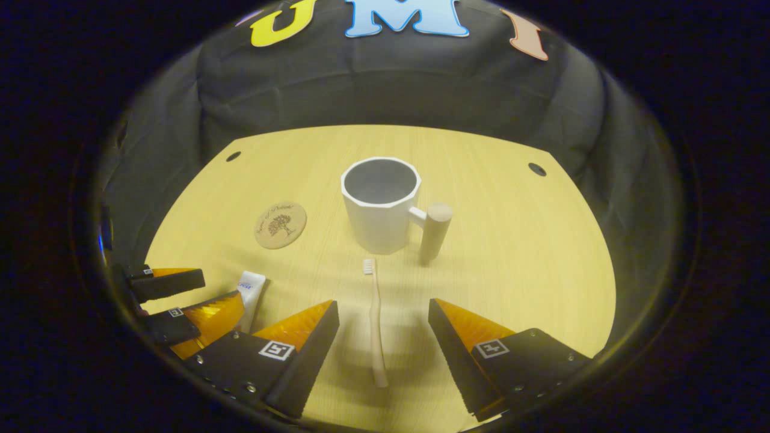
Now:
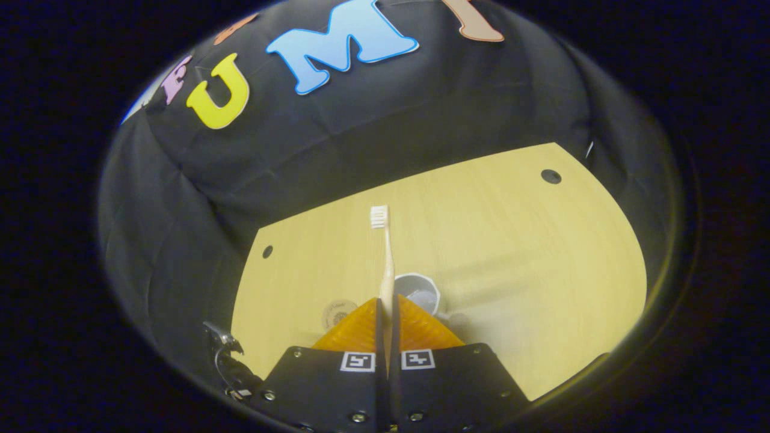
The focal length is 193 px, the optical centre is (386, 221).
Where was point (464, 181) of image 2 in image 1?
[454, 144]
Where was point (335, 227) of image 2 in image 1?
[313, 147]
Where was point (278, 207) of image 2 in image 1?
[263, 126]
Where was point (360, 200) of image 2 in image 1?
[347, 132]
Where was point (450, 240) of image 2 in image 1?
[426, 178]
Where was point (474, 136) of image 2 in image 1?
[478, 118]
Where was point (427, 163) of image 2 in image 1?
[424, 124]
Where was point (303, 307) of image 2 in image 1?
[243, 210]
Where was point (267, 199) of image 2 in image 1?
[258, 116]
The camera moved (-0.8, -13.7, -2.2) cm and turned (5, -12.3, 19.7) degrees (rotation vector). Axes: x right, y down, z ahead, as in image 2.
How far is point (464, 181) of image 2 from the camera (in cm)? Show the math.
Match in image 1: (454, 144)
Lens distortion: too large to triangulate
Depth by eye ~ 44.9 cm
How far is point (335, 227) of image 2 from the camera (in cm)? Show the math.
Match in image 1: (313, 147)
Lens distortion: too large to triangulate
Depth by eye ~ 51.8 cm
